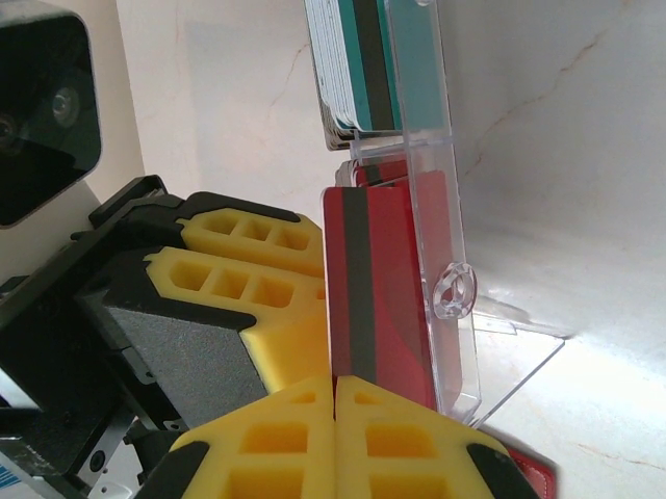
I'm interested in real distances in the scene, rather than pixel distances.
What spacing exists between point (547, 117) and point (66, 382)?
0.651 feet

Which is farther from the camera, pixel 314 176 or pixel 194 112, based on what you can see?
pixel 194 112

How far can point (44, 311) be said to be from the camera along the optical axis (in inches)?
3.83

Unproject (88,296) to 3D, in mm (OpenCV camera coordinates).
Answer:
(-61, 12, 103)

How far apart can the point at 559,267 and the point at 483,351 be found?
0.224 ft

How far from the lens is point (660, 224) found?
0.15 metres

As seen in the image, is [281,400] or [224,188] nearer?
[281,400]

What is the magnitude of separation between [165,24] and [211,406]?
466mm

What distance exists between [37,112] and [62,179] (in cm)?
2.0

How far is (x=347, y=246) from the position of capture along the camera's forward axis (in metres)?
0.10

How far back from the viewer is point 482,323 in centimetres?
22.6

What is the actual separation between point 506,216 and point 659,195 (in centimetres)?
6.1

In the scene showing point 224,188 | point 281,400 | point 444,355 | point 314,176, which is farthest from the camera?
point 224,188

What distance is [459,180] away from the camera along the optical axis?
0.21 m

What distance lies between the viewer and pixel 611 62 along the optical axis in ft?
0.50

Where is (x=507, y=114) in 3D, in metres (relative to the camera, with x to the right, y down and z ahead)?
(0.082, -0.062, 0.188)

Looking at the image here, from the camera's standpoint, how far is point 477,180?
0.21m

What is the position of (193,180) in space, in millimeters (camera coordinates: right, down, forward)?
(-165, -83, 489)

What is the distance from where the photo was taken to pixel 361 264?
106mm

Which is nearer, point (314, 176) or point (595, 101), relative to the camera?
point (595, 101)

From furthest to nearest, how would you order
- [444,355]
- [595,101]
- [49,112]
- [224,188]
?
1. [224,188]
2. [595,101]
3. [444,355]
4. [49,112]

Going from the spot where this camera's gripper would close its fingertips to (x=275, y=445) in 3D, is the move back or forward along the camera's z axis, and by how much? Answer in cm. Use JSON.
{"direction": "back", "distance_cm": 2.2}

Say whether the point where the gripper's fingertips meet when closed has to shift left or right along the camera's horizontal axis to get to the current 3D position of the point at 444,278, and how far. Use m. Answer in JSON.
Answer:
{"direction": "right", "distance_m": 0.035}

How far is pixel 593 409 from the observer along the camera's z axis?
190 mm

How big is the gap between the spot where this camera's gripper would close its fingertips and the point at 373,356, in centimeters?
1.5

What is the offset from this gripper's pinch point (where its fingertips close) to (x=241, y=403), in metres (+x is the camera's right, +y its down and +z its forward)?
(-0.025, 0.007, 0.013)

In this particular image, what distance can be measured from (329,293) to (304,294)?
0.01 m
